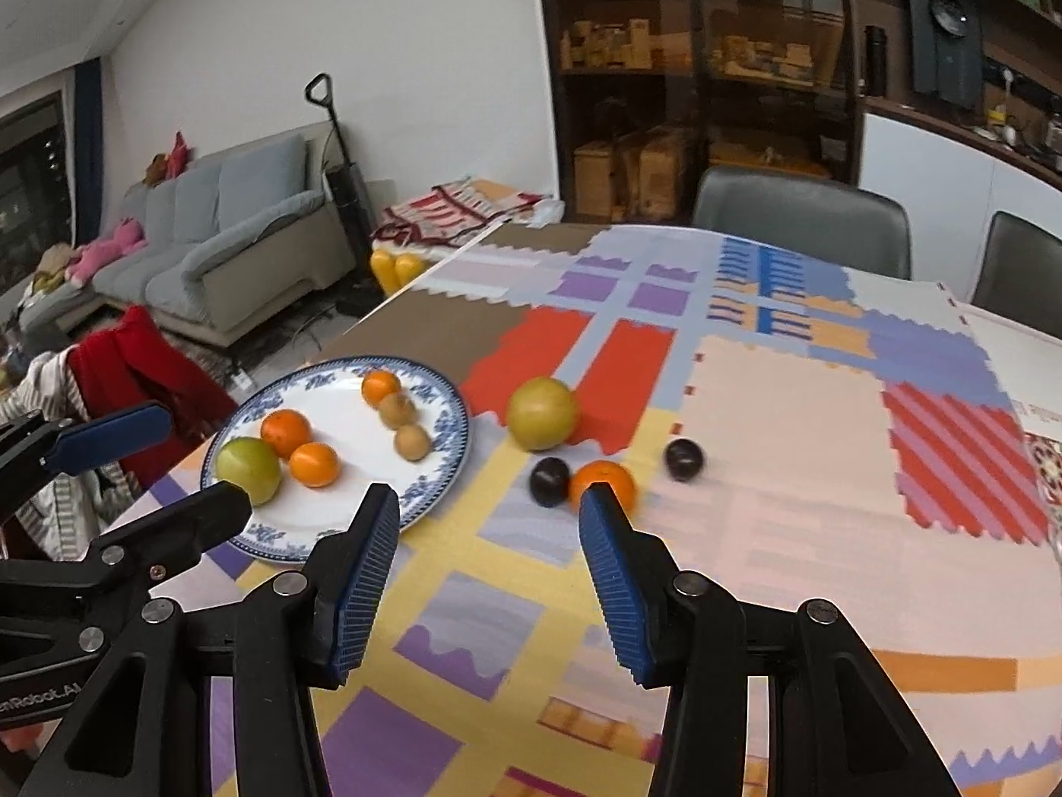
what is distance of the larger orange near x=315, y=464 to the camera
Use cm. Roughly 29.8cm.
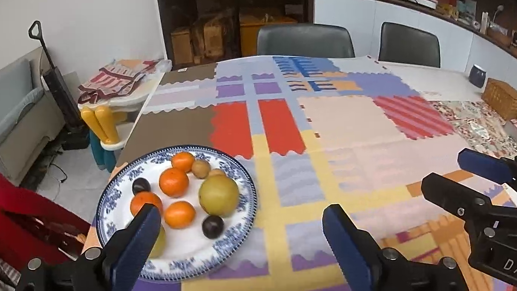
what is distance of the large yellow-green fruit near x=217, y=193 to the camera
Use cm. Roughly 25.3cm.
